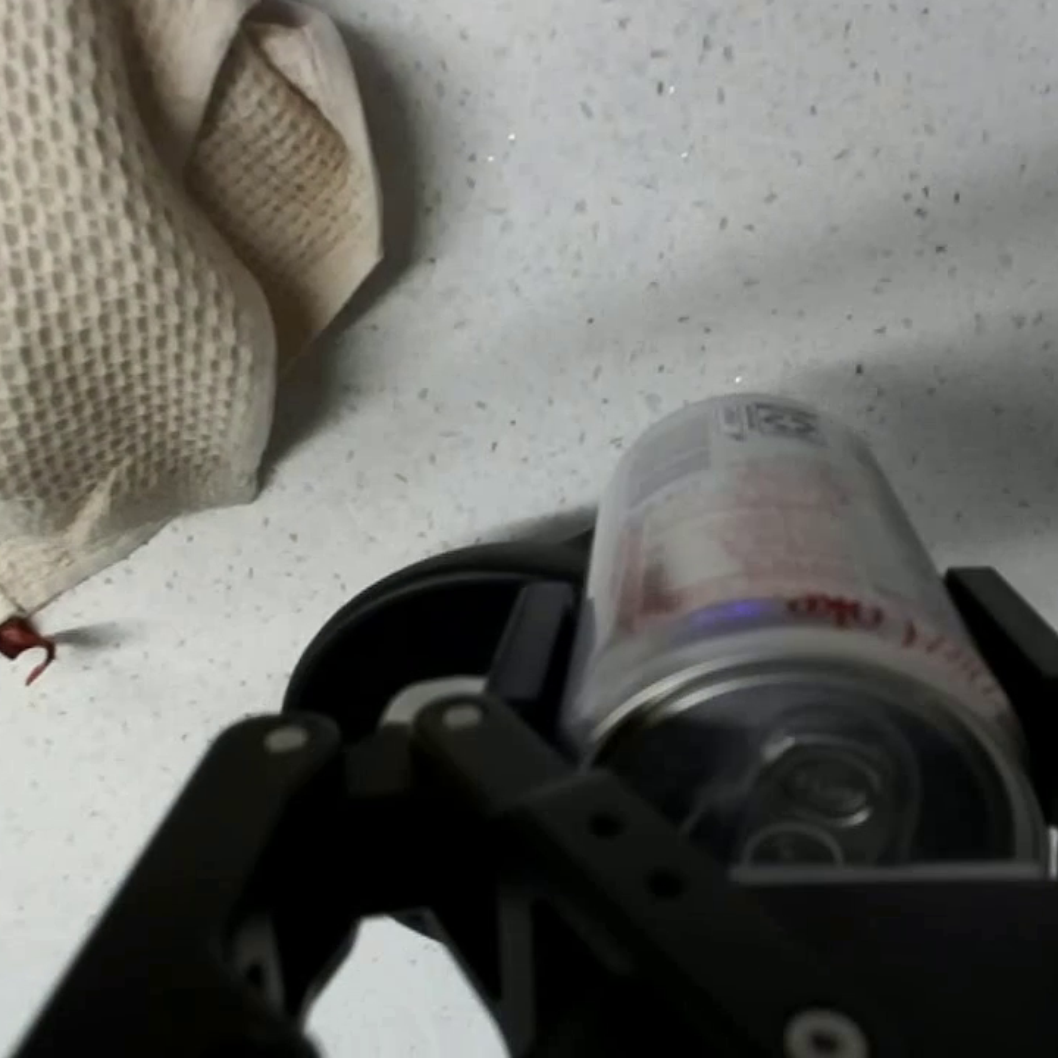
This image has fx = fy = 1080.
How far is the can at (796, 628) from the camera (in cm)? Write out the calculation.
Physical size ≈ 4.9 cm
Edge pixels: (578, 628), (966, 628)
Size in pixels = 966 - 578 = 388 px
Depth = focal length * physical size / size in pixels = 1080 * 4.9 / 388 = 13.6 cm
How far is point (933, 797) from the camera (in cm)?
12.5
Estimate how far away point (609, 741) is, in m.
0.12
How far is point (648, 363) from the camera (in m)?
0.28
